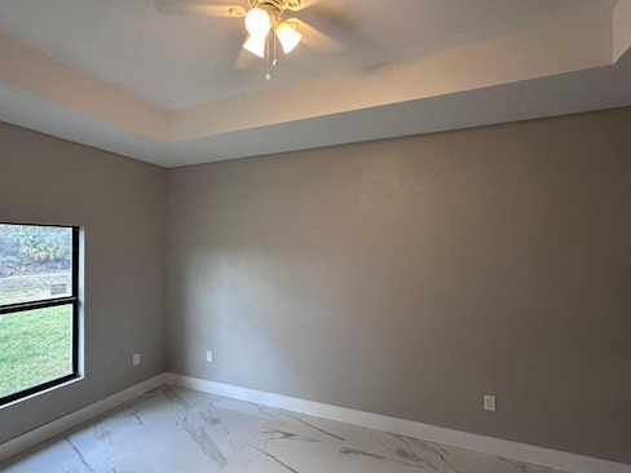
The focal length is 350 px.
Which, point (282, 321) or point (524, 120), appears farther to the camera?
point (282, 321)

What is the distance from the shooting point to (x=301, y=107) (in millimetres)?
2577

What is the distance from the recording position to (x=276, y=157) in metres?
3.43

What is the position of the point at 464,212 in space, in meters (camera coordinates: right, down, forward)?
(1.16, -0.18, 2.79)

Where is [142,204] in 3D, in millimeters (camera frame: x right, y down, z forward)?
(-1849, -333, 3648)

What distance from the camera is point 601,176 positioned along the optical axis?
2.47 metres

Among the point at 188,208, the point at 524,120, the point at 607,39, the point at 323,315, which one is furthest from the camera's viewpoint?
the point at 188,208

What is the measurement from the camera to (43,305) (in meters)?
2.81

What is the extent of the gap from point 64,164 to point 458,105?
10.3ft

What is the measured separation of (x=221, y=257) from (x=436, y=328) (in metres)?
2.19

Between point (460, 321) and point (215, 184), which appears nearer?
point (460, 321)

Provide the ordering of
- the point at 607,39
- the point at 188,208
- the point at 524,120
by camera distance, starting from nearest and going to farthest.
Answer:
the point at 607,39, the point at 524,120, the point at 188,208

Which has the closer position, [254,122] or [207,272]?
[254,122]

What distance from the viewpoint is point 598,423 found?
243cm

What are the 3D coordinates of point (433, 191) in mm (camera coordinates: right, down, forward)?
(947, -355, 2881)

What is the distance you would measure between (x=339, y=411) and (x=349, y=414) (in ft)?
0.31

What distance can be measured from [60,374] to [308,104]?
3100mm

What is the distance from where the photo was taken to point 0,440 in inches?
93.9

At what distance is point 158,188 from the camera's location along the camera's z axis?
384cm

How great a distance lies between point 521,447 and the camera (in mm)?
2575

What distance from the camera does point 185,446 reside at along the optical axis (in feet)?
8.58

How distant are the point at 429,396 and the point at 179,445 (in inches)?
79.7

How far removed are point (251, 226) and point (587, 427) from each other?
10.1ft
